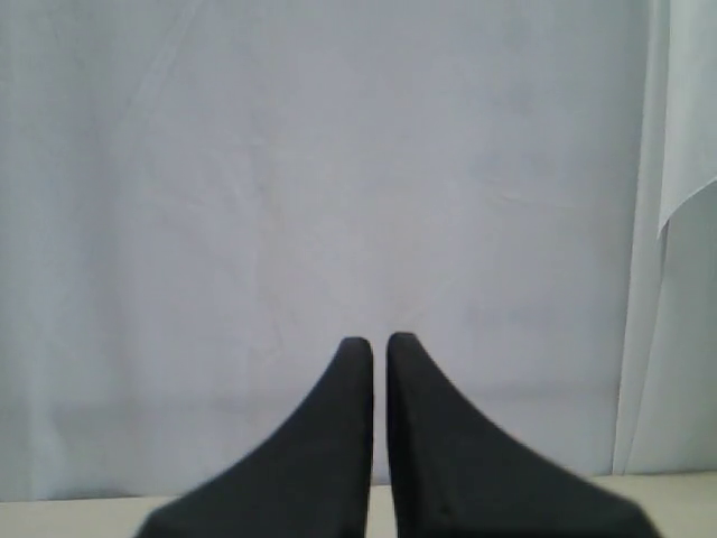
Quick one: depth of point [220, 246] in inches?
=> 27.2
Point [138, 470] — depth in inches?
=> 27.9
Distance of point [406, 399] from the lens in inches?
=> 3.4
